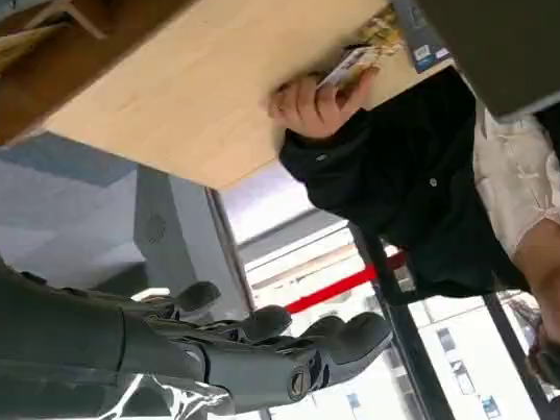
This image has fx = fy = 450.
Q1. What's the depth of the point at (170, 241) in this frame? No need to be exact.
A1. 1411 millimeters

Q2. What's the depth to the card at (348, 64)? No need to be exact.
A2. 532 millimeters

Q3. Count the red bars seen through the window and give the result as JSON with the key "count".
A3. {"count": 1}

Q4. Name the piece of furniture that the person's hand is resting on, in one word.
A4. Table

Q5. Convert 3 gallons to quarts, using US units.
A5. 12 quarts

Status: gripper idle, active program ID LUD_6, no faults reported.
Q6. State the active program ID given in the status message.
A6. The active program ID is LUD_6.

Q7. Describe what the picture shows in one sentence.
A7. A dark robotic hand reaches into a tilted view of a room with large windows, where a person in a black jacket holds a small flat item at a light wooden table.

